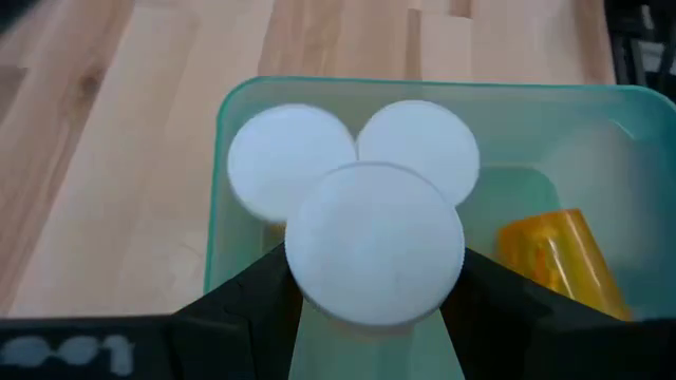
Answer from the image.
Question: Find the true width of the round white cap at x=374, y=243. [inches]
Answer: Around 1.7 inches

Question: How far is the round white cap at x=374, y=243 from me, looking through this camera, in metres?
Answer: Around 0.087 metres

